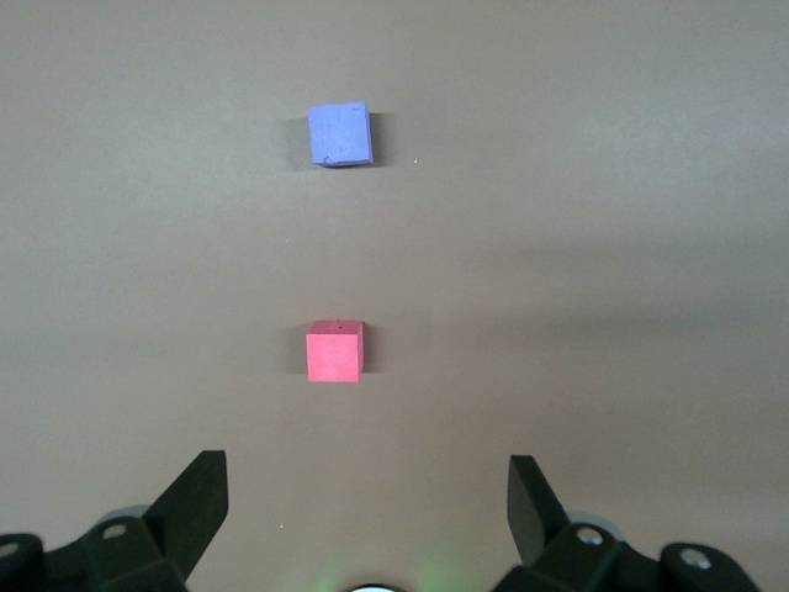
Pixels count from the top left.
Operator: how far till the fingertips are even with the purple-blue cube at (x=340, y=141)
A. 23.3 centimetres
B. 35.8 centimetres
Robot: B
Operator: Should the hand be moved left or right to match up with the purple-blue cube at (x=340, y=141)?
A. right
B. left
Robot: B
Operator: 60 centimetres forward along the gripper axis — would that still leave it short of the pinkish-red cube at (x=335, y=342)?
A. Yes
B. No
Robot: B
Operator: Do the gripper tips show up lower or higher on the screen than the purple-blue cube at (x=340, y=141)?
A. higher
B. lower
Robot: B
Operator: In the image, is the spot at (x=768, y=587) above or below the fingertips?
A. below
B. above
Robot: A
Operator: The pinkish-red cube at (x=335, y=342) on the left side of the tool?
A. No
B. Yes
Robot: B
